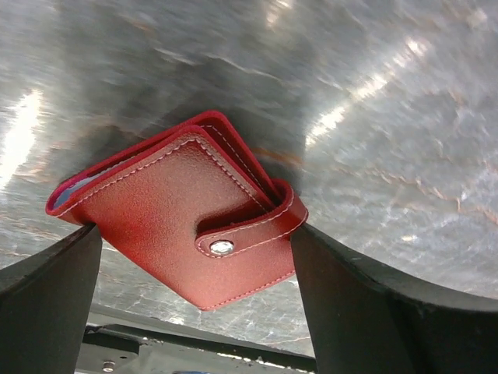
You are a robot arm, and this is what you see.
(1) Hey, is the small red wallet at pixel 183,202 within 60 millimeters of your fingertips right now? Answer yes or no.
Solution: Yes
